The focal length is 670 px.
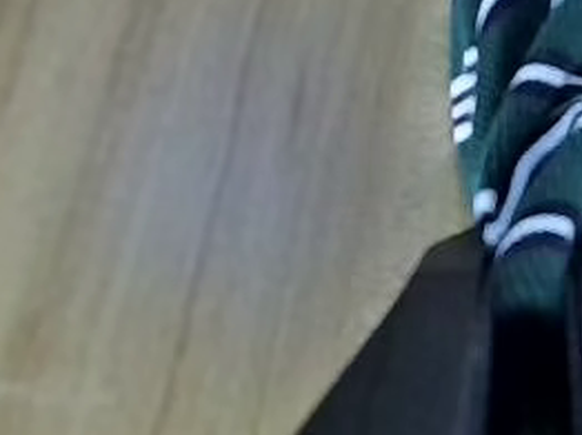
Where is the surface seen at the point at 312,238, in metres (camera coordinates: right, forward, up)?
(0.004, 0.113, -0.003)

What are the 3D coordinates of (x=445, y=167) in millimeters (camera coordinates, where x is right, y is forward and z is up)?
(26, 114, 9)

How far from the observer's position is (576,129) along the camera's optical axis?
0.093 meters

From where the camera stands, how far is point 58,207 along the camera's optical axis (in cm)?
11.2

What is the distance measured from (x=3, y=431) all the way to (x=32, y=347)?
0.038 ft

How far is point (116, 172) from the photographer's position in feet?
0.373

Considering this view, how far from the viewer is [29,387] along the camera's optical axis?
108 millimetres

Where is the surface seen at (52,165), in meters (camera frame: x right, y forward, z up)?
(-0.034, 0.113, 0.008)

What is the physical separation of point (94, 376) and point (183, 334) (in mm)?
13

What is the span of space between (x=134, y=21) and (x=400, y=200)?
0.052 metres

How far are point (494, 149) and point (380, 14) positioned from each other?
3.7 cm

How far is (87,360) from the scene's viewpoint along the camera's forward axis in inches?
4.31

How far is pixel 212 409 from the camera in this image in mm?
109

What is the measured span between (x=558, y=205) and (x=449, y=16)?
0.154 feet

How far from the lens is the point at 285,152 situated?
115 mm

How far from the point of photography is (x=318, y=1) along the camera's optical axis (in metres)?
0.120

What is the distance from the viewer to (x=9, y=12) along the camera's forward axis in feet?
0.380
